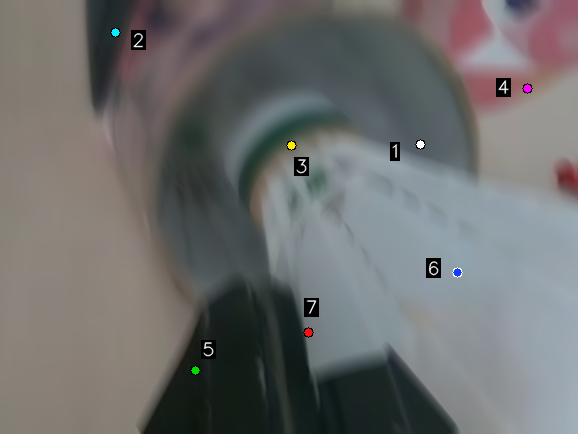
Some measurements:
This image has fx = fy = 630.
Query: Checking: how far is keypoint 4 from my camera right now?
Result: Roughly 272 mm.
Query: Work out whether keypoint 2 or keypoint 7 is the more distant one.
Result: That would be keypoint 2.
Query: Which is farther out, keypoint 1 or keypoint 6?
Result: Farther: keypoint 1
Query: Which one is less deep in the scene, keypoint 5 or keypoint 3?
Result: Keypoint 5 is closer.
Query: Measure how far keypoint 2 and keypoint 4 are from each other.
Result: I get 170 mm.
